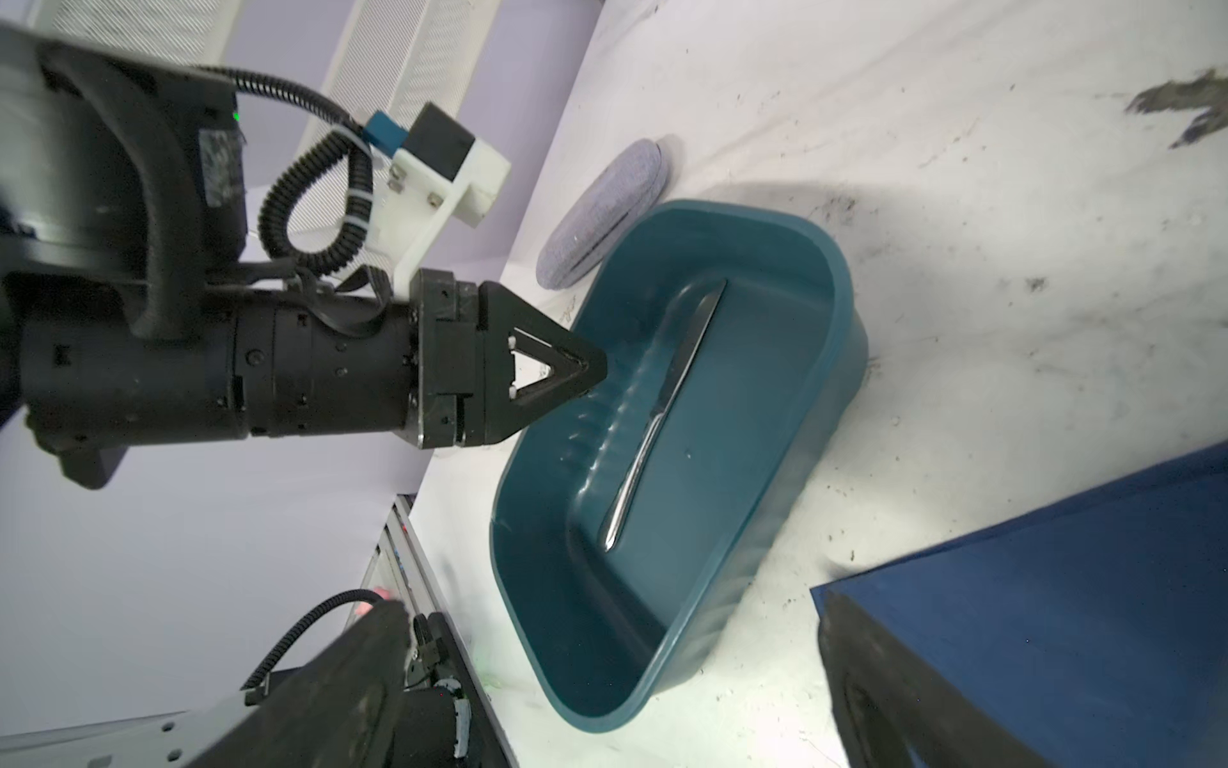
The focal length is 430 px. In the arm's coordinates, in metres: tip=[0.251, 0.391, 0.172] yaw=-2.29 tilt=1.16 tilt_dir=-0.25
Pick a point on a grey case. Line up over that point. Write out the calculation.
Grey case: at (608, 213)
Spot straight below the gripper: (853, 614)
Error right in the image ~ -0.106 m
Error up in the image ~ 0.279 m
Image right, in the arm's axes = (cos(yaw), sin(yaw)) = (cos(-2.29), sin(-2.29)) = (-0.659, -0.752)
Image up, in the arm's axes = (-sin(yaw), cos(yaw)) = (0.752, -0.659)
Move = error right * image right + error up * image up = -0.106 * (-0.659, -0.752) + 0.279 * (0.752, -0.659) = (0.280, -0.104) m
New position = tip + move = (0.251, 0.391) + (0.280, -0.104) = (0.531, 0.287) m
Distance to move = sqrt(0.280**2 + (-0.104)**2) = 0.299 m
Lined up before moving (within 0.02 m)? 0.299 >= 0.02, so no
